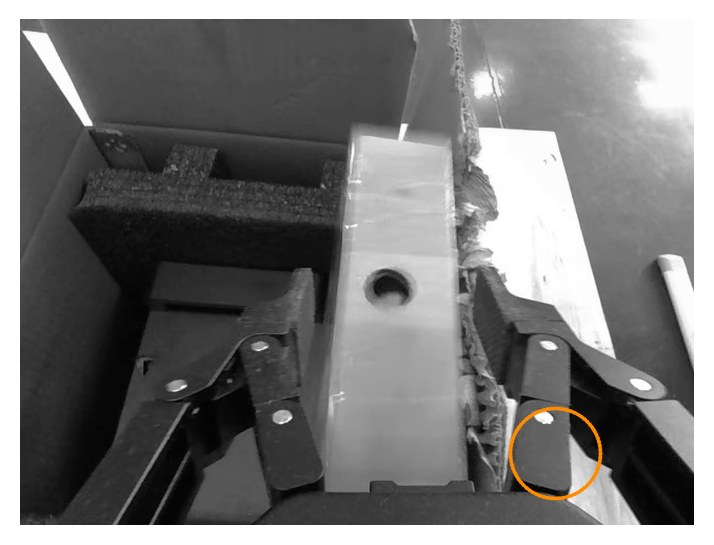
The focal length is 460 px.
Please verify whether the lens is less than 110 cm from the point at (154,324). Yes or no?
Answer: Yes.
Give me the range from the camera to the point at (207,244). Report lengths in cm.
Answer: 41.4
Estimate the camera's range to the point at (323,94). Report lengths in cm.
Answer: 38.4
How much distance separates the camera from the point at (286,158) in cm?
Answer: 44.5
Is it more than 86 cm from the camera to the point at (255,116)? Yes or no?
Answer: No.
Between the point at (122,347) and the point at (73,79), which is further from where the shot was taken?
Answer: point at (122,347)
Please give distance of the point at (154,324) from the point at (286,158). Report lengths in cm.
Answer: 20.0
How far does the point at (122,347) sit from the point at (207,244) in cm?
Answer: 17.8
